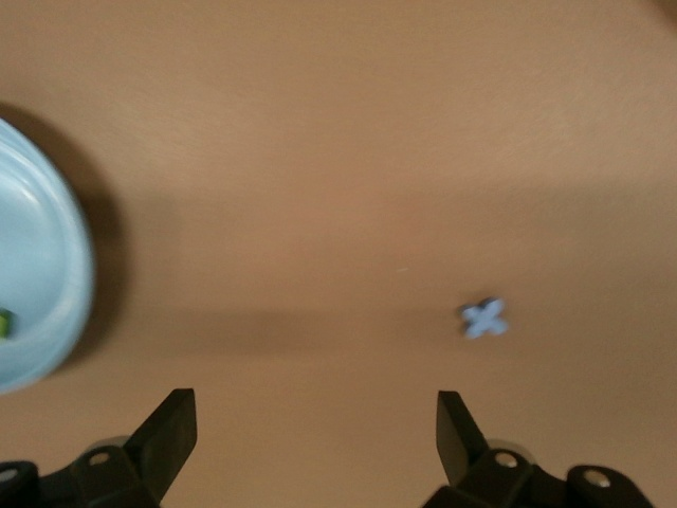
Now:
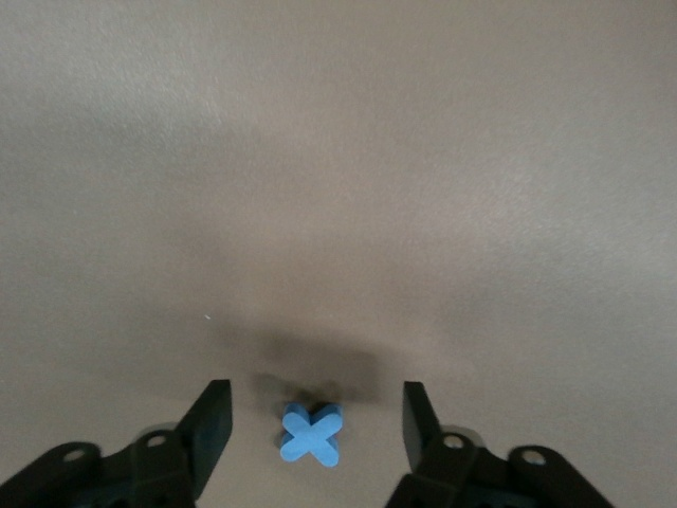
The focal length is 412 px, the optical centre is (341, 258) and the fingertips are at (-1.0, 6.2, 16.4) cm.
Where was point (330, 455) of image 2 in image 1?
[501, 325]
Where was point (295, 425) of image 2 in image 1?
[471, 316]
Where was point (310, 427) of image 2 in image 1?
[482, 313]
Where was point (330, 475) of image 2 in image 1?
[505, 338]
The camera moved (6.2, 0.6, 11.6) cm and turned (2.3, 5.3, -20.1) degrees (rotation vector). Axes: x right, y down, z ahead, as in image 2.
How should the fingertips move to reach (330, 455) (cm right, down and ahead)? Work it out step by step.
Same point in image 1: (501, 325)
Lens distortion: small
Corrected for the turn = (501, 325) rotated by (-2.3, -5.3, 20.1) degrees = (426, 383)
Parallax in x = 426 - 330 = 96 px
Pixels from centre = 426 - 341 = 85 px
Depth = (focal length * move right - pixels from centre * move ahead) / parallax = (412 * 6.2 - 85 * 11.6) / 96 = (2554.4 - 986) / 96 = 1568.4 / 96 = 16.3 cm
Right of the camera = (x - centre x) * depth / focal length = (330 - 341) * 16.3 / 412 = -0.4 cm
Down from the camera = (y - centre y) * depth / focal length = (455 - 258) * 16.3 / 412 = 7.8 cm
Offset = (right, down, depth) - fingertips = (-0.4, 7.8, 16.3) - (-1.0, 6.2, 16.4) = (0.6, 1.6, -0.1) cm
If I closed now, would that point be between the fingertips? maybe
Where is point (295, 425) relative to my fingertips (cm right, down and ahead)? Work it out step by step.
Same point in image 1: (471, 316)
Lens distortion: small
Corrected for the turn = (471, 316) rotated by (-2.3, -5.3, 20.1) degrees = (402, 365)
Parallax in x = 402 - 295 = 107 px
Pixels from centre = 402 - 341 = 61 px
Depth = (focal length * move right - pixels from centre * move ahead) / parallax = (412 * 6.2 - 61 * 11.6) / 107 = (2554.4 - 707.6) / 107 = 1846.8 / 107 = 17.3 cm
Right of the camera = (x - centre x) * depth / focal length = (295 - 341) * 17.3 / 412 = -1.9 cm
Down from the camera = (y - centre y) * depth / focal length = (425 - 258) * 17.3 / 412 = 7.0 cm
Offset = (right, down, depth) - fingertips = (-1.9, 7.0, 17.3) - (-1.0, 6.2, 16.4) = (-0.9, 0.8, 0.9) cm
If I closed now, would that point be between the fingertips? maybe
